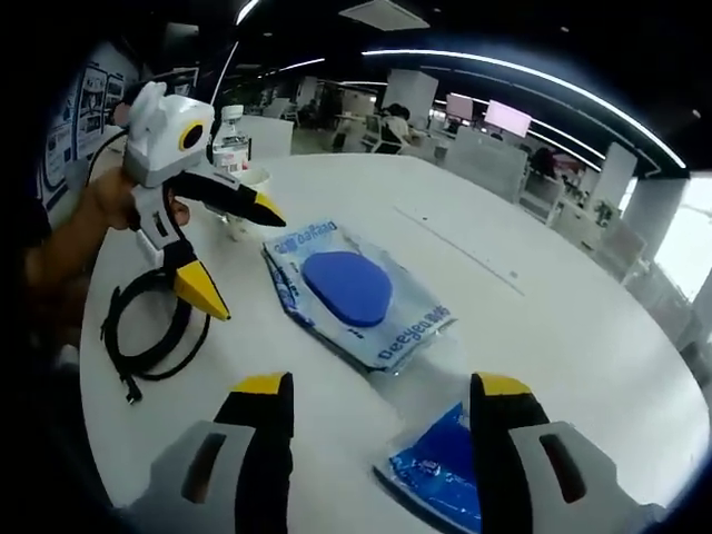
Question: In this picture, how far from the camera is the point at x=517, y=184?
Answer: 122.7cm

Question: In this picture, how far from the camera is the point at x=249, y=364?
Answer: 16.3cm

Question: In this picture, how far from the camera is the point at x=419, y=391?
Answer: 17.9cm

